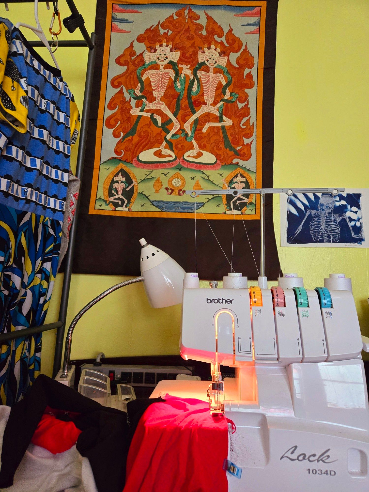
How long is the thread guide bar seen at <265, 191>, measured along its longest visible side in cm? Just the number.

28.7

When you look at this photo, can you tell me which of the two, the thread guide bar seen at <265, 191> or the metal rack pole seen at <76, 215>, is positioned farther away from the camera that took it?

metal rack pole

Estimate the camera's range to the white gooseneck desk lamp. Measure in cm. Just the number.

92.8

